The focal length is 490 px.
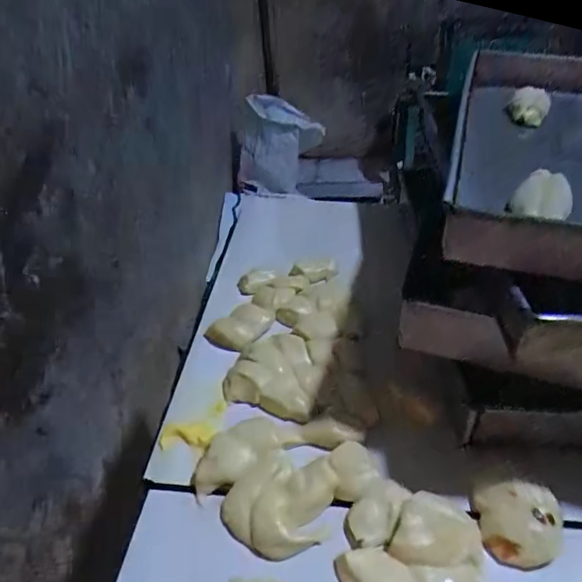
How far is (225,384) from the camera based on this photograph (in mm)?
466

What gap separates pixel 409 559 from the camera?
34.2 cm

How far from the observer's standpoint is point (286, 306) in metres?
0.554

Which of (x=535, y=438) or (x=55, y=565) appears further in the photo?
(x=55, y=565)

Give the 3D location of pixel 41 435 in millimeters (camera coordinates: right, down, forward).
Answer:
(-424, 245, 834)

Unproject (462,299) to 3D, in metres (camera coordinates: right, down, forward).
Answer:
(0.128, 0.007, 0.367)

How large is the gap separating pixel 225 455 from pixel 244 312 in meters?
0.181

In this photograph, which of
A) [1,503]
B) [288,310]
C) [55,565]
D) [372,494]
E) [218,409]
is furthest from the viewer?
[55,565]

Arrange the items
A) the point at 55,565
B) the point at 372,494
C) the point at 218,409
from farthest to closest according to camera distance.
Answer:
the point at 55,565
the point at 218,409
the point at 372,494

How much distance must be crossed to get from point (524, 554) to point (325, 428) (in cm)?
17.1

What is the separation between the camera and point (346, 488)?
1.247ft

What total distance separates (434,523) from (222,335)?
0.899ft

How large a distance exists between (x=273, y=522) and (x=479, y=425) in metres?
0.175

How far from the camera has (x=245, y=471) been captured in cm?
39.5

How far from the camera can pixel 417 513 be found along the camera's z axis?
14.12 inches

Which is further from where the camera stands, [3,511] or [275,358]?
[3,511]

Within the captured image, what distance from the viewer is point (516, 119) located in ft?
1.854

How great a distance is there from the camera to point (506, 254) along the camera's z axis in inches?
13.05

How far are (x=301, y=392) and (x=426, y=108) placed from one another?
373 mm

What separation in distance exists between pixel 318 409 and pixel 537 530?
187mm

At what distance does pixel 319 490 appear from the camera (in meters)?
0.370

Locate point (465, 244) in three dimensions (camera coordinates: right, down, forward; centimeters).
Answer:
(12.1, -3.3, 34.1)

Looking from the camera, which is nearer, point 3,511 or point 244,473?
point 244,473
